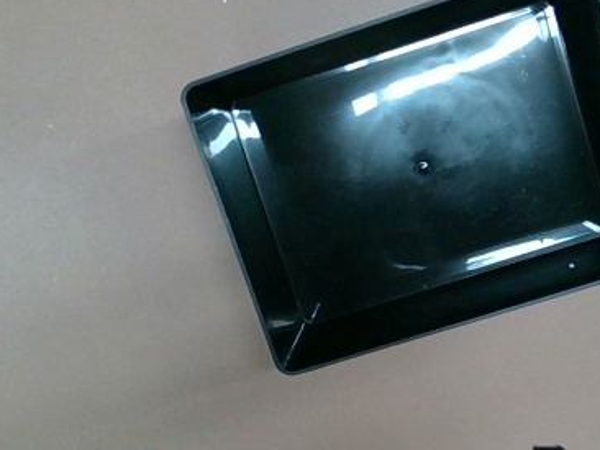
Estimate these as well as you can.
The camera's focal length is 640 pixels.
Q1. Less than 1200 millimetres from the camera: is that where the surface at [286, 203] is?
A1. Yes

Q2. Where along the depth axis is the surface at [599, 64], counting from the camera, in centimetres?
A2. ~47.6 centimetres

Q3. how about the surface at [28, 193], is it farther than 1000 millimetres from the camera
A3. No

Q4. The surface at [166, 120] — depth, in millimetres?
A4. ~601 millimetres

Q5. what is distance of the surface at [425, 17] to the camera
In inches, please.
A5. ~19.2 inches

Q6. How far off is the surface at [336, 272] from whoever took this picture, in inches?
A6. ~23.4 inches

